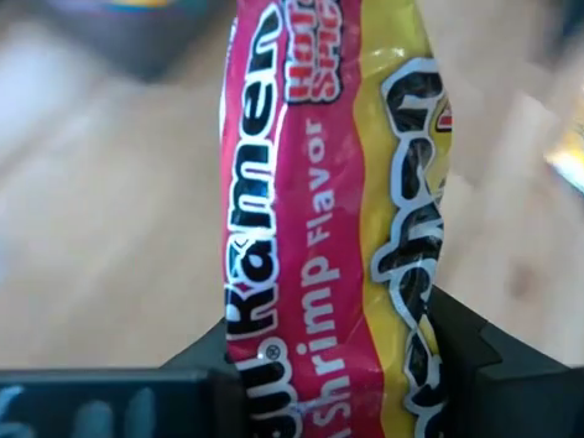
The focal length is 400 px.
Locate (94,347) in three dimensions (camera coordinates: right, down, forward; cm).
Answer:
(-12.3, 8.0, 25.3)

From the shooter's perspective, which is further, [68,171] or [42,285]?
[68,171]

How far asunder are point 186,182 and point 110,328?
0.365ft

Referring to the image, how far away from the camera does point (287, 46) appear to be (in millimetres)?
62

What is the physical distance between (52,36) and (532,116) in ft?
1.457

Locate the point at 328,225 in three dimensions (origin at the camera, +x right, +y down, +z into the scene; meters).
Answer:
(0.006, 0.001, 0.064)

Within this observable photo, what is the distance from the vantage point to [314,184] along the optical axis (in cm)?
6.3

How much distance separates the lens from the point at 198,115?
1.039ft

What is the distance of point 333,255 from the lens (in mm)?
65

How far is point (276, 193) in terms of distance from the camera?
6.3cm

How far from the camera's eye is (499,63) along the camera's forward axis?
0.419 meters

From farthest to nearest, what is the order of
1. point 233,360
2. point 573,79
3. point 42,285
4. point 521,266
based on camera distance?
point 573,79
point 521,266
point 42,285
point 233,360

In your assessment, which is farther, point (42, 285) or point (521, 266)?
point (521, 266)

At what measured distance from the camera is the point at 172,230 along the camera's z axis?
0.939 feet

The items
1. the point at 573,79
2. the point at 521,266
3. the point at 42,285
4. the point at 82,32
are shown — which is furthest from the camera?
the point at 573,79

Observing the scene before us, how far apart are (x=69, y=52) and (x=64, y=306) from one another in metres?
0.188

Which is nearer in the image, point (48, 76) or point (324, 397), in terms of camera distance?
point (324, 397)

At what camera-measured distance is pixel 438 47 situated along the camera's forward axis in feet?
1.324

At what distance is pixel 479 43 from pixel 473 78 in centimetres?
4.9

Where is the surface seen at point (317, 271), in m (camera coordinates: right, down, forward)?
(0.004, 0.009, 0.065)

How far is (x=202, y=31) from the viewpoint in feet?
1.110

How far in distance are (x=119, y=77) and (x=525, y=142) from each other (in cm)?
37.8
